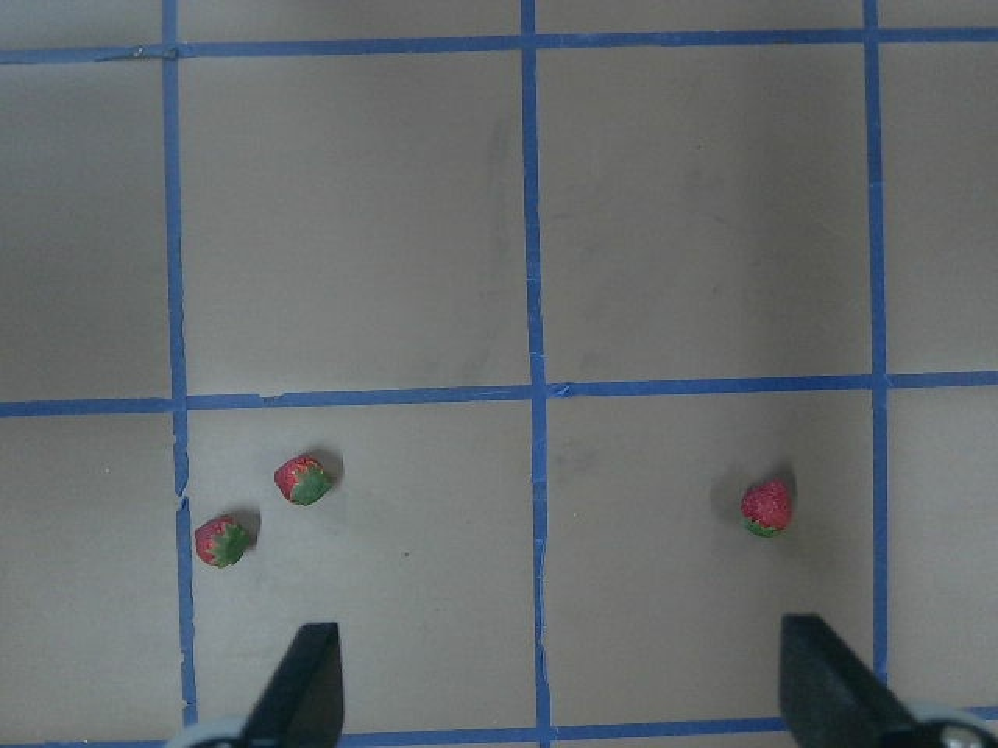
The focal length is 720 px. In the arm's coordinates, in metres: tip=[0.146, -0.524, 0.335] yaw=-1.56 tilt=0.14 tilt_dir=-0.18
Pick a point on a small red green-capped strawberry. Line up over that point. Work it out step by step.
Small red green-capped strawberry: pixel (303, 479)
Going straight down, the gripper lands at: (512, 479)
Gap right in the image ≈ -0.136 m
Gap up in the image ≈ 0.006 m
Image right, in the arm's axes = (cos(yaw), sin(yaw)) = (cos(-1.56), sin(-1.56)) = (0.011, -1.000)
Image up, in the arm's axes = (-sin(yaw), cos(yaw)) = (1.000, 0.011)
Move = gap right * image right + gap up * image up = -0.136 * (0.011, -1.000) + 0.006 * (1.000, 0.011) = (0.005, 0.136) m
Goal = tip + move = (0.146, -0.524) + (0.005, 0.136) = (0.151, -0.388) m
Distance to move = sqrt(0.005^2 + 0.136^2) = 0.136 m
Lined up before the move (within 0.02 m)? 0.136 >= 0.02, so no
